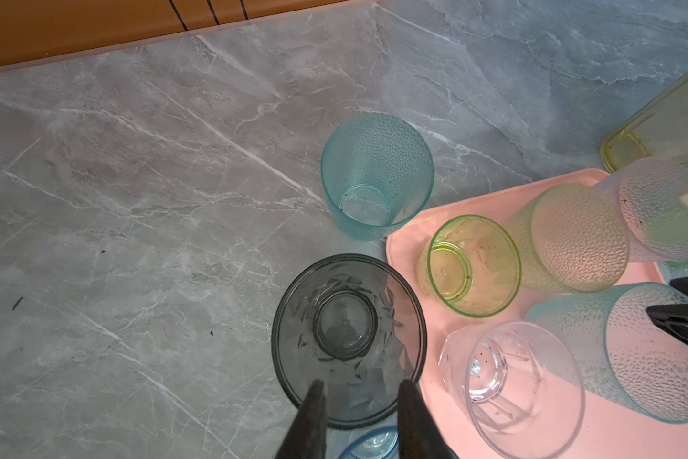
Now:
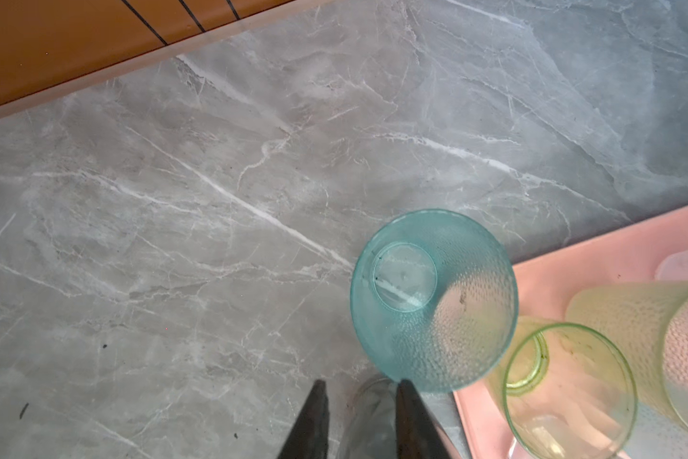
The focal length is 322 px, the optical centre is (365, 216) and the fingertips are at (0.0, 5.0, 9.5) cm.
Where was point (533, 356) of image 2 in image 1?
[462, 276]
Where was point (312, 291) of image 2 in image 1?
[289, 218]
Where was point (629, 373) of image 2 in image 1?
[513, 245]
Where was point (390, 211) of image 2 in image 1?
[355, 162]
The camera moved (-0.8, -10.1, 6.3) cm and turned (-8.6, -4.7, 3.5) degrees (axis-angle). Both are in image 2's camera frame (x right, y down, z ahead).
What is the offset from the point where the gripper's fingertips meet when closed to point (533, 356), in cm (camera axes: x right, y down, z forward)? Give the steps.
Match in image 1: (462, 276)
Lens distortion: small
With the camera's turn undone = (462, 276) rotated by (8.6, 4.7, -3.5) degrees = (492, 221)
Parallax in y = 221 - 356 = -135 px
Pixels from centre = 221 - 216 = 5 px
Depth = (focal length * move down - pixels from centre * move ahead) / parallax = (322 * (-10.1) - 5 * 6.3) / (-135) = (-3252.2 - 31.5) / (-135) = -3283.7 / (-135) = 24.3 cm
Right of the camera: about 12.7 cm
Down from the camera: about 9.9 cm
Offset = (right, down, depth) - fingertips = (12.7, 9.9, 24.3) - (0.0, 5.0, 9.5) = (12.7, 4.9, 14.8) cm
If I closed now, would that point be between the fingertips? no
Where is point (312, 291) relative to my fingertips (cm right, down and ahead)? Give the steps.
Match in image 1: (289, 218)
Lens distortion: small
With the camera's turn undone = (289, 218) rotated by (8.6, 4.7, -3.5) degrees = (315, 174)
Parallax in y = 174 - 291 = -117 px
Pixels from centre = 174 - 216 = -42 px
Depth = (focal length * move down - pixels from centre * move ahead) / parallax = (322 * (-10.1) - (-42) * 6.3) / (-117) = (-3252.2 - (-264.6)) / (-117) = -2987.6 / (-117) = 25.5 cm
Right of the camera: about -4.1 cm
Down from the camera: about 5.6 cm
Offset = (right, down, depth) - fingertips = (-4.1, 5.6, 25.5) - (0.0, 5.0, 9.5) = (-4.1, 0.6, 16.0) cm
If I closed now, would that point be between the fingertips? no
